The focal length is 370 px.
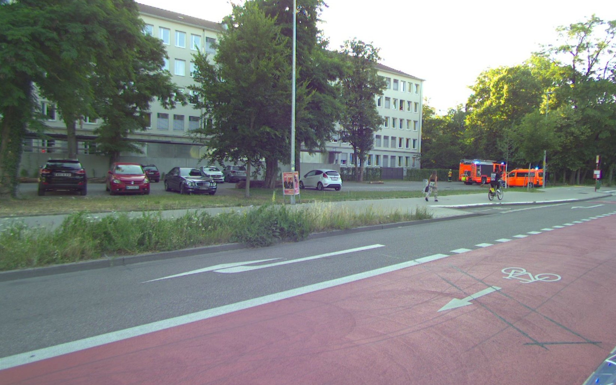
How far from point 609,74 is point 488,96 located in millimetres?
23369

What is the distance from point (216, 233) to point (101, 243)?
210cm

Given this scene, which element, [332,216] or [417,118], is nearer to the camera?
[332,216]

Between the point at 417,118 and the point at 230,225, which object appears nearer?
the point at 230,225

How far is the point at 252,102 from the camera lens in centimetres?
1714

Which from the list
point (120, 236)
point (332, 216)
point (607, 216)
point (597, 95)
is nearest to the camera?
point (120, 236)

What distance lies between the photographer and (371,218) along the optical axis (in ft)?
35.3

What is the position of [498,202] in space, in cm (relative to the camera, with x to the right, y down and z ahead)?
(986, 48, 1904)

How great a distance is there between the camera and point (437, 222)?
11.8m

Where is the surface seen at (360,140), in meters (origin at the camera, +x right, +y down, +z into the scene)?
(6.15, -5.81, 43.08)

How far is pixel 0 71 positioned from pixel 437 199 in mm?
17637

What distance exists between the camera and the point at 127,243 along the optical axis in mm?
6856

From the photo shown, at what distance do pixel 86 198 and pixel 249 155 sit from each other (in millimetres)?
6651

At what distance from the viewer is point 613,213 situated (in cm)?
1491

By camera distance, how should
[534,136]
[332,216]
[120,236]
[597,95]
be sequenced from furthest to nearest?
[597,95]
[534,136]
[332,216]
[120,236]

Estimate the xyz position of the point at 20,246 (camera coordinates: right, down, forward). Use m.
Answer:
(-4.60, 0.83, 6.13)

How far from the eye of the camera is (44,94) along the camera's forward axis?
16.3m

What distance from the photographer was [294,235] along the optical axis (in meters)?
8.70

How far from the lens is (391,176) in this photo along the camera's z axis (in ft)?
169

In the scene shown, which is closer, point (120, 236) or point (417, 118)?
point (120, 236)

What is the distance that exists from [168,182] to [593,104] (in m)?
51.1

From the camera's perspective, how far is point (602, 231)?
32.1 feet

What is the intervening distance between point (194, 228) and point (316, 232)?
113 inches
